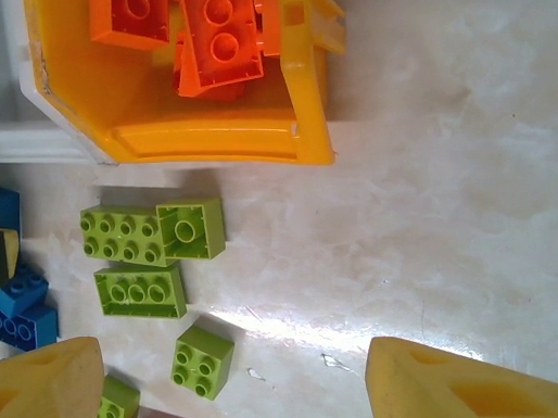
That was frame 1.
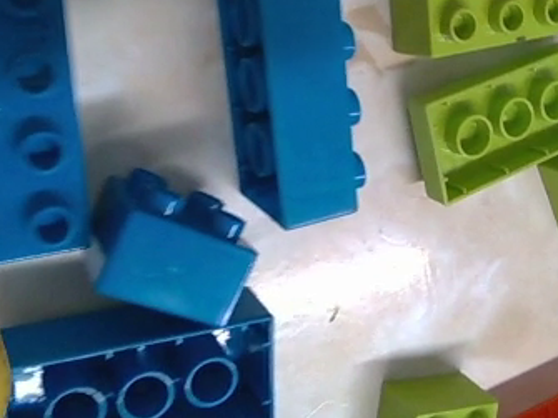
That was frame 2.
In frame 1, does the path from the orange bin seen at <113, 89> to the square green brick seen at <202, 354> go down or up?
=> down
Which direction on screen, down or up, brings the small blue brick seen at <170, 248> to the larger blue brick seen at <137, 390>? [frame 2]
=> down
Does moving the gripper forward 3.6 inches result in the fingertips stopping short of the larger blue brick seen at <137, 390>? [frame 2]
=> no
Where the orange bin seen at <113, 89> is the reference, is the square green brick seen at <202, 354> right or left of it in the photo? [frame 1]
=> right
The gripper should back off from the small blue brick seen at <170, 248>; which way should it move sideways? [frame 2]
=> right
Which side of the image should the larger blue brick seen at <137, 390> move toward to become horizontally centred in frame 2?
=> right
